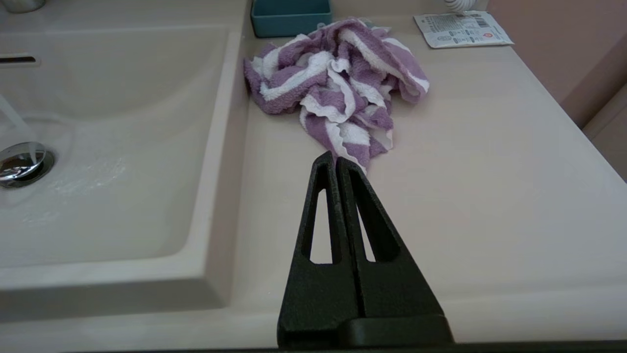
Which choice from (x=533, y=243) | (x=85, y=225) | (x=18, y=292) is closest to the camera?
(x=18, y=292)

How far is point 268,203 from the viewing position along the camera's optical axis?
1.006 ft

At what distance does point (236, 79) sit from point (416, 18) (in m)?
0.314

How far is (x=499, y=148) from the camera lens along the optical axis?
1.095ft

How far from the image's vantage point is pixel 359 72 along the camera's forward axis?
34.4 centimetres

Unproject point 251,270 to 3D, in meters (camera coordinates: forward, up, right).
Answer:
(0.269, -0.075, -0.054)

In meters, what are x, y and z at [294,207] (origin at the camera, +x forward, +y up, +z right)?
(0.302, -0.024, -0.020)

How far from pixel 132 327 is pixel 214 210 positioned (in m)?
0.111

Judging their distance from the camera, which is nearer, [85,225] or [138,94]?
[85,225]

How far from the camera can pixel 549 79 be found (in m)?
0.630

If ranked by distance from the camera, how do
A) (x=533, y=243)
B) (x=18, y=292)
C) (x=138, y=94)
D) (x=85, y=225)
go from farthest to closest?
1. (x=138, y=94)
2. (x=85, y=225)
3. (x=533, y=243)
4. (x=18, y=292)

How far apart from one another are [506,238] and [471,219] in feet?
0.101

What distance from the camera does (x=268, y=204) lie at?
0.305 m

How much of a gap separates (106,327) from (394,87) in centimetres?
35.9

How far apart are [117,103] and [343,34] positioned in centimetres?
32.7

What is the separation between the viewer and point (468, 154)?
332 millimetres

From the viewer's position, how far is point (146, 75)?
16.40 inches

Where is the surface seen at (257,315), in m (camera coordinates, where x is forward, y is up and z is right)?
(0.245, -0.104, -0.045)

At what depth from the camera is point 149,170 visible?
376mm

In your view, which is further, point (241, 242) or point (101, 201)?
point (101, 201)

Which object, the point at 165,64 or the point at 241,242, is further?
the point at 165,64

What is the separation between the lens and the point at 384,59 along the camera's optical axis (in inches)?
13.09

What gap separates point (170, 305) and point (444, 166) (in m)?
0.280
